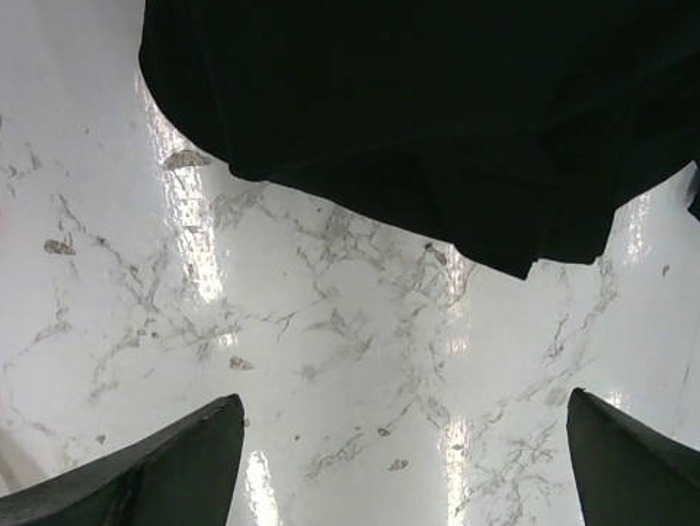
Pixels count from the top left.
Prompt: What's the forward offset of the black cloth located at column 486, row 118 from the fingertips along the tool axis?
Response: Approximately 7.3 centimeters

Prompt: Does the extended centerline of the gripper come within 2 centimeters of the black cloth located at column 486, row 118? True or false?
Response: False

